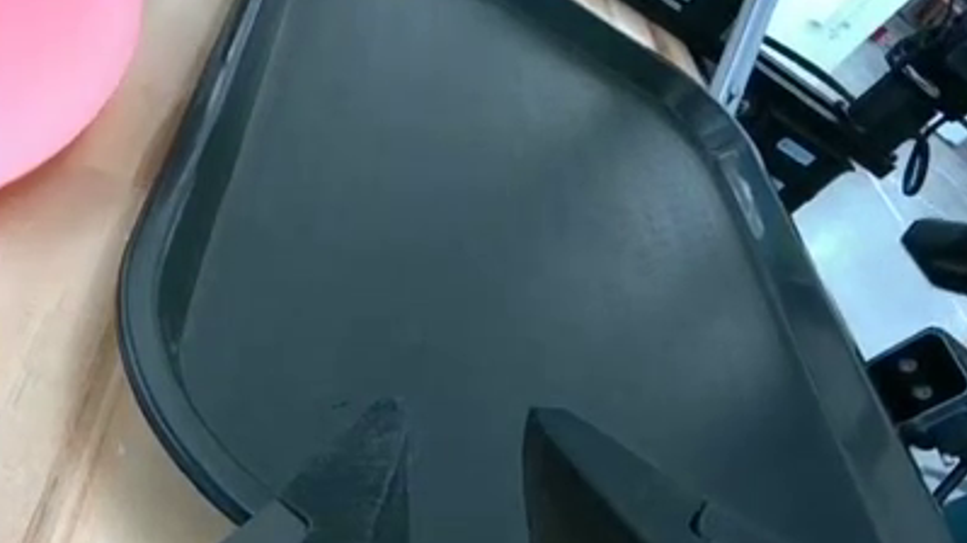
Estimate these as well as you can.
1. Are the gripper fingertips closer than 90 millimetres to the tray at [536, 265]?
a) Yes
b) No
b
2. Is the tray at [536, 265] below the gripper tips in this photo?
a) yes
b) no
b
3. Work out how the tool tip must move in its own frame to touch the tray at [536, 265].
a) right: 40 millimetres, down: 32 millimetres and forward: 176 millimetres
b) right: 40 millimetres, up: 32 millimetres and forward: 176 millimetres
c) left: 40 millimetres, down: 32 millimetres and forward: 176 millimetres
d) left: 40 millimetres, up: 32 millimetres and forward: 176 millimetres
a
